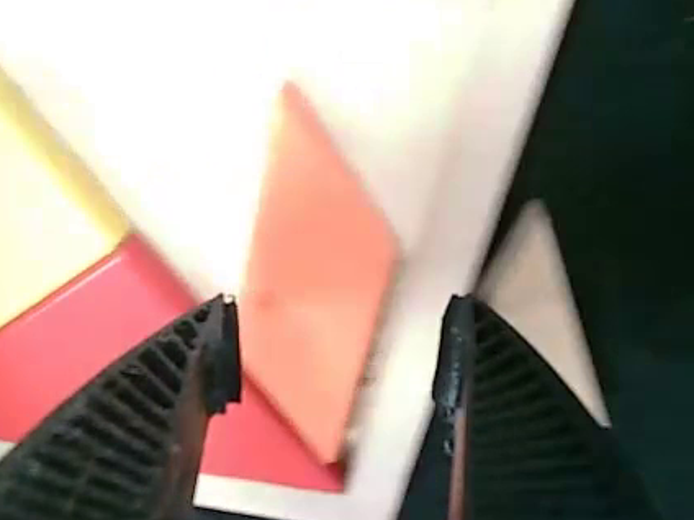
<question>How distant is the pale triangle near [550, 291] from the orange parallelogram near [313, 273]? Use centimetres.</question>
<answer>4.3 centimetres.</answer>
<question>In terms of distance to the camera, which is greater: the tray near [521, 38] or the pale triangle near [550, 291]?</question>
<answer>The pale triangle.</answer>
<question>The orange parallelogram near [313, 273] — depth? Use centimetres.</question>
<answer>13.8 centimetres.</answer>
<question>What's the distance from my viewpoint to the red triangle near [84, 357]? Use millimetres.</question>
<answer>141 millimetres.</answer>
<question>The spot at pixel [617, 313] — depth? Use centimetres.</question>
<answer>14.5 centimetres.</answer>
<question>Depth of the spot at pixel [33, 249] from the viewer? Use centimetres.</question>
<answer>13.1 centimetres.</answer>
